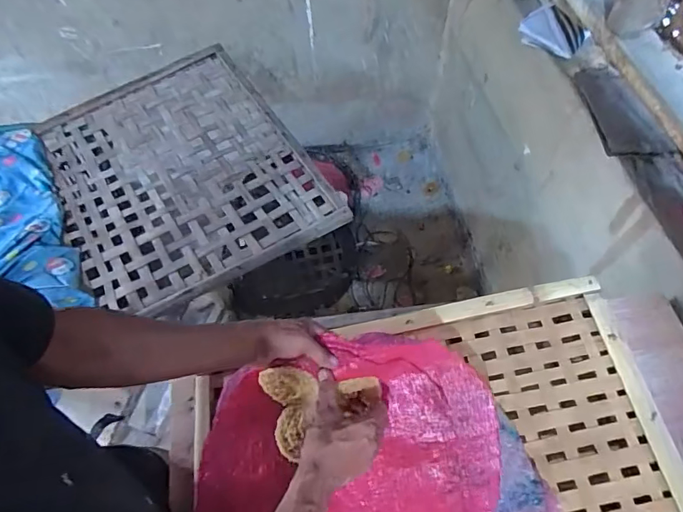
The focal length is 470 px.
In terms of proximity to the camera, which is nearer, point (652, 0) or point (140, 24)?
point (652, 0)

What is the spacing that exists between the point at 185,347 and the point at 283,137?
24.90 inches

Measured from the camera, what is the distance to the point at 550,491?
0.584 meters

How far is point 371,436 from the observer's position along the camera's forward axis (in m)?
0.537

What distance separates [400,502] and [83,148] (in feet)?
3.008

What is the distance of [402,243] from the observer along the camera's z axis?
1.586 m

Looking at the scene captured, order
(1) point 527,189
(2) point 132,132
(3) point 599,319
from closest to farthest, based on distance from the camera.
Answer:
(3) point 599,319 < (2) point 132,132 < (1) point 527,189

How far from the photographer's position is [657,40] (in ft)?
2.669

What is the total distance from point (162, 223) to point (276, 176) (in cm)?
24.4

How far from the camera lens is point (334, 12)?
1.338 m

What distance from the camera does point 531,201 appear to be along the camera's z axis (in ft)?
3.776

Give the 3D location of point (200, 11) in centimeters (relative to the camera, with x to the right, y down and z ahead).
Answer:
(-38.3, -66.1, 127.3)

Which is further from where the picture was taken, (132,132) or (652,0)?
(132,132)

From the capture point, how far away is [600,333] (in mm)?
677

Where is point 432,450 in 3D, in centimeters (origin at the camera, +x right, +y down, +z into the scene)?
(11.7, 25.0, 60.4)

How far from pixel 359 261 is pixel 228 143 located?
0.644 m

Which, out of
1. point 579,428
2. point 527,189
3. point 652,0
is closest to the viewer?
point 579,428

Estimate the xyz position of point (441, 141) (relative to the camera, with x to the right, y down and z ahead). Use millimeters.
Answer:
(365, -417, 1712)

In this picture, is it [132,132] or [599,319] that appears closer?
[599,319]

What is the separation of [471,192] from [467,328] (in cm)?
100.8

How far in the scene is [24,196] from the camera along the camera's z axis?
0.911 metres

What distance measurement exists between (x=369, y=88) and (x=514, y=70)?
567 mm

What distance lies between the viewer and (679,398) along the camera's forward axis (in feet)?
2.189
